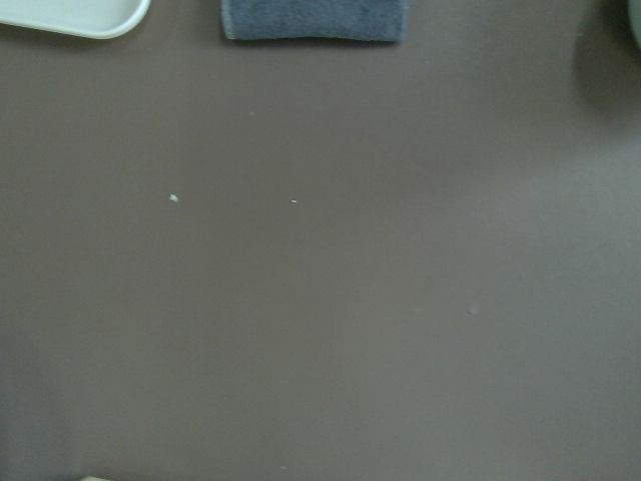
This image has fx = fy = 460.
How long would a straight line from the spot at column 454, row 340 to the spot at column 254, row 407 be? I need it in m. Close to 0.143 m.
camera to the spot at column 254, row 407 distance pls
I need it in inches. Approximately 12.4 in.
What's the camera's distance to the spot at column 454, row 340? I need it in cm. 31.1 cm from the camera.
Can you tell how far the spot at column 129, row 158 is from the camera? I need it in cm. Depth: 32.3 cm.
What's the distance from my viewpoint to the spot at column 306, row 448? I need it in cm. Maybe 31.3 cm.
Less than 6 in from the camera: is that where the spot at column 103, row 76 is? No
